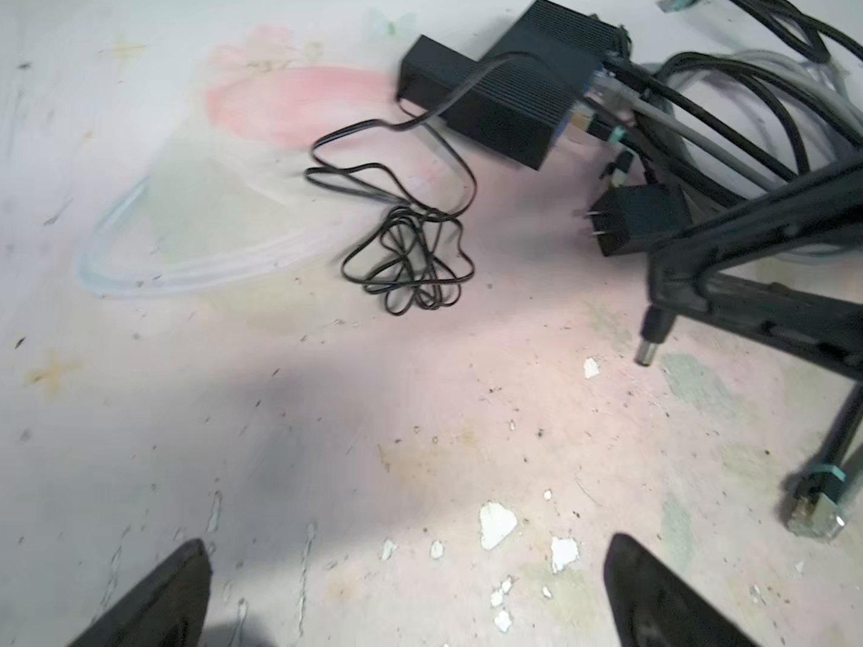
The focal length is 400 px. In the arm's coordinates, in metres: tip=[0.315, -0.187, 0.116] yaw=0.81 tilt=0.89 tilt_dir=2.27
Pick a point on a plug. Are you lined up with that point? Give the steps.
Plug: pixel (655, 335)
Going straight down, the gripper lands at: (368, 533)
Offset right in the picture ≈ 0.084 m
Offset up in the picture ≈ 0.057 m
Picture right, in the arm's axes = (cos(yaw), sin(yaw)) = (cos(0.81), sin(0.81)) = (0.689, 0.724)
Picture up, in the arm's axes = (-sin(yaw), cos(yaw)) = (-0.724, 0.689)
Move = offset right · picture right + offset up · picture up = 0.084 · (0.689, 0.724) + 0.057 · (-0.724, 0.689) = (0.017, 0.100) m
New position = tip + move = (0.315, -0.187) + (0.017, 0.100) = (0.332, -0.087) m
Distance to move = √(0.017² + 0.100²) = 0.101 m
Lined up (within 0.02 m)? 0.101 ≥ 0.02, so no
